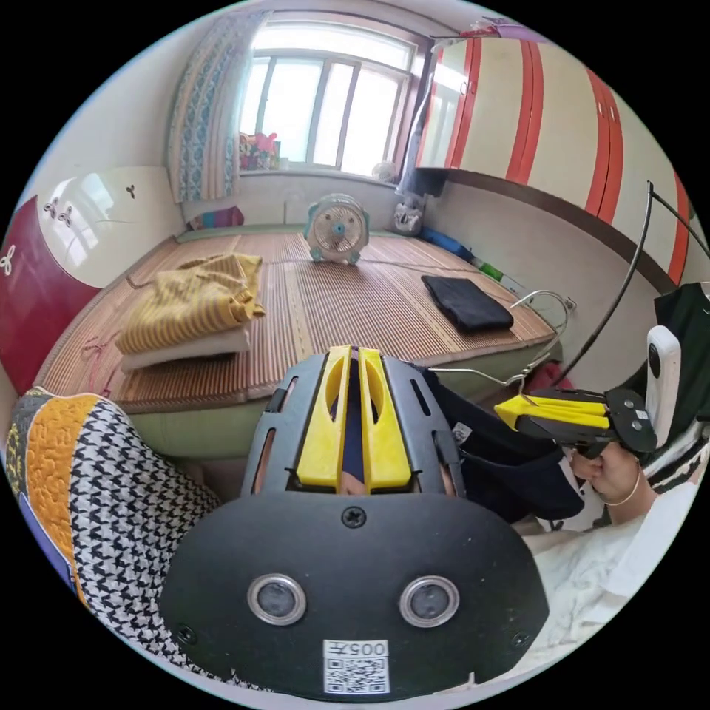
(1) Compute the depth of the point at (x=364, y=534) in camera coordinates. Tell me briefly.
Solution: Depth: 4.2 cm.
(2) Along the viewing direction, how far away is the point at (x=420, y=443)? Answer in a sentence.
Solution: The depth is 7.2 cm.
(3) checking depth order, the point at (x=502, y=228) or the point at (x=467, y=202) nearer the camera? Answer in a sentence.
Solution: Pretty sure it's the point at (x=502, y=228).
(4) how far is it the point at (x=502, y=228) to the point at (x=426, y=256)
Tell me briefly.
Solution: Looks like 67.2 cm.
(5) The point at (x=498, y=330) vs the point at (x=426, y=256): is the first one nearer the camera? (yes/no)
Solution: yes
(6) How far do you reckon the point at (x=364, y=534) is from the point at (x=498, y=330)? Tell me briefly.
Solution: ~81.6 cm
